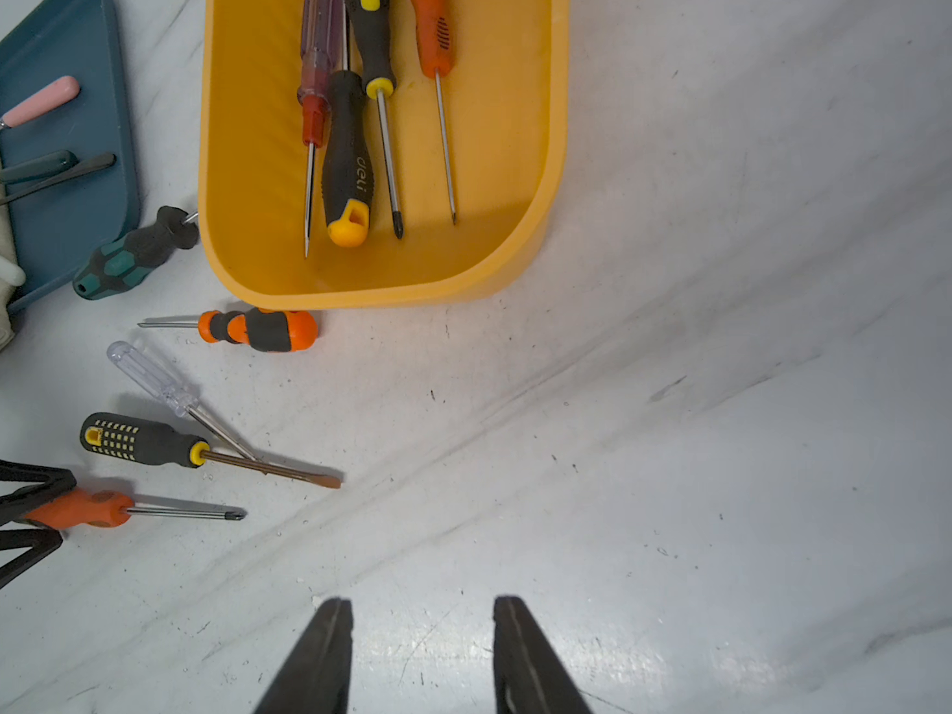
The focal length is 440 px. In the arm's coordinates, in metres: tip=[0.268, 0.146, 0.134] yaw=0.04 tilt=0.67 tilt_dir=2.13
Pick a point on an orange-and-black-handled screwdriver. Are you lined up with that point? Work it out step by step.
Orange-and-black-handled screwdriver: at (272, 331)
Spot straight below the gripper: (516, 514)
Gap right in the image ≈ -0.127 m
Gap up in the image ≈ 0.086 m
Image right, in the arm's axes = (cos(yaw), sin(yaw)) = (cos(0.04), sin(0.04)) = (0.999, 0.040)
Image up, in the arm's axes = (-sin(yaw), cos(yaw)) = (-0.040, 0.999)
Move = gap right * image right + gap up * image up = -0.127 * (0.999, 0.040) + 0.086 * (-0.040, 0.999) = (-0.130, 0.081) m
Goal = tip + move = (0.268, 0.146) + (-0.130, 0.081) = (0.138, 0.227) m
Length of the move = sqrt((-0.130)^2 + 0.081^2) = 0.153 m
Lined up (within 0.02 m)? 0.153 >= 0.02, so no
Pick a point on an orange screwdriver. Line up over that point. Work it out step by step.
Orange screwdriver: at (103, 509)
Spot straight below the gripper: (516, 514)
Gap right in the image ≈ -0.272 m
Gap up in the image ≈ -0.015 m
Image right, in the arm's axes = (cos(yaw), sin(yaw)) = (cos(0.04), sin(0.04)) = (0.999, 0.040)
Image up, in the arm's axes = (-sin(yaw), cos(yaw)) = (-0.040, 0.999)
Move = gap right * image right + gap up * image up = -0.272 * (0.999, 0.040) + (-0.015) * (-0.040, 0.999) = (-0.271, -0.026) m
Goal = tip + move = (0.268, 0.146) + (-0.271, -0.026) = (-0.003, 0.120) m
Length of the move = sqrt((-0.271)^2 + (-0.026)^2) = 0.272 m
Lined up before moving (within 0.02 m)? 0.272 >= 0.02, so no
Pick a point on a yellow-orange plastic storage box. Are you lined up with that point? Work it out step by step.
Yellow-orange plastic storage box: at (505, 87)
Spot straight below the gripper: (516, 514)
Gap right in the image ≈ 0.000 m
Gap up in the image ≈ 0.195 m
Image right, in the arm's axes = (cos(yaw), sin(yaw)) = (cos(0.04), sin(0.04)) = (0.999, 0.040)
Image up, in the arm's axes = (-sin(yaw), cos(yaw)) = (-0.040, 0.999)
Move = gap right * image right + gap up * image up = 0.000 * (0.999, 0.040) + 0.195 * (-0.040, 0.999) = (-0.008, 0.195) m
Goal = tip + move = (0.268, 0.146) + (-0.008, 0.195) = (0.260, 0.341) m
Length of the move = sqrt((-0.008)^2 + 0.195^2) = 0.195 m
Lined up (within 0.02 m)? 0.195 >= 0.02, so no
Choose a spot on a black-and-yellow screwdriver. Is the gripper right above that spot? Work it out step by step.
Black-and-yellow screwdriver: at (371, 17)
Spot straight below the gripper: (516, 514)
Gap right in the image ≈ -0.066 m
Gap up in the image ≈ 0.235 m
Image right, in the arm's axes = (cos(yaw), sin(yaw)) = (cos(0.04), sin(0.04)) = (0.999, 0.040)
Image up, in the arm's axes = (-sin(yaw), cos(yaw)) = (-0.040, 0.999)
Move = gap right * image right + gap up * image up = -0.066 * (0.999, 0.040) + 0.235 * (-0.040, 0.999) = (-0.075, 0.232) m
Goal = tip + move = (0.268, 0.146) + (-0.075, 0.232) = (0.193, 0.378) m
Length of the move = sqrt((-0.075)^2 + 0.232^2) = 0.244 m
Lined up (within 0.02 m)? 0.244 >= 0.02, so no
